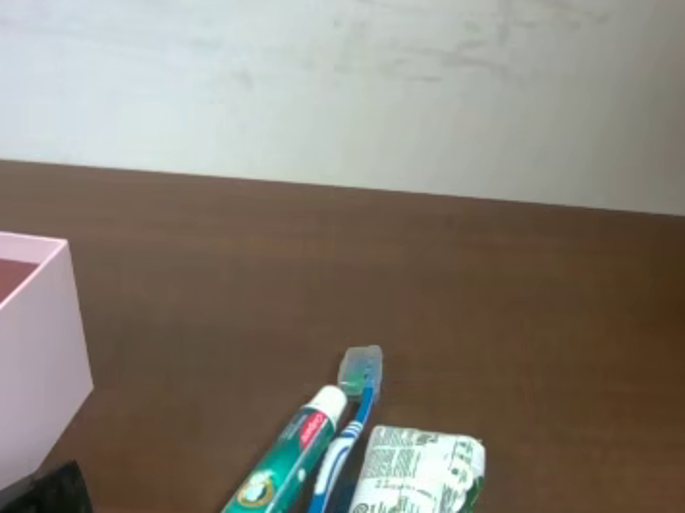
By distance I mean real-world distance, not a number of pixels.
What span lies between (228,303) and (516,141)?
331 millimetres

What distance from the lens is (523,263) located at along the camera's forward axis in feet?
1.709

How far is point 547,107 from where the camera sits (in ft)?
1.918

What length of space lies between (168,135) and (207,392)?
32.5cm

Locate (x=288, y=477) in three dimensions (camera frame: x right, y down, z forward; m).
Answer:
(-0.024, 0.100, 0.284)

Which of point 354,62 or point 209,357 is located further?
point 354,62

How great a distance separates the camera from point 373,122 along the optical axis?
59.7 cm

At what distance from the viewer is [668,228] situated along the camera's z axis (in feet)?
1.983

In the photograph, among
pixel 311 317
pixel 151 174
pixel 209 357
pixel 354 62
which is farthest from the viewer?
pixel 151 174

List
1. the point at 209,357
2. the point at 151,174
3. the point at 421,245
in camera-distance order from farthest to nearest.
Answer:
the point at 151,174 > the point at 421,245 > the point at 209,357

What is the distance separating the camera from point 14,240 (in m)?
0.311

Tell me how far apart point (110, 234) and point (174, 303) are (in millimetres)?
116

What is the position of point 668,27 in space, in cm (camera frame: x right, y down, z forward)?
(29.6, -20.8, 54.7)

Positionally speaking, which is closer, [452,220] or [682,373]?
[682,373]

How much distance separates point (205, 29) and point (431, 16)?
0.651 ft

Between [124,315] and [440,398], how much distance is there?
21.1 cm

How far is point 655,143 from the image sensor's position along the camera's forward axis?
600 mm

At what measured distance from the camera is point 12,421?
0.279 meters

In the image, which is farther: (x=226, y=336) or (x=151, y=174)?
(x=151, y=174)

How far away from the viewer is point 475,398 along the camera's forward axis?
36.8 cm

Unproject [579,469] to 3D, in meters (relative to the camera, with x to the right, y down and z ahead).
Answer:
(0.127, 0.114, 0.323)

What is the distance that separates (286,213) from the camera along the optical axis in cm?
56.8

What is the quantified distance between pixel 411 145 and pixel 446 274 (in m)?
0.167
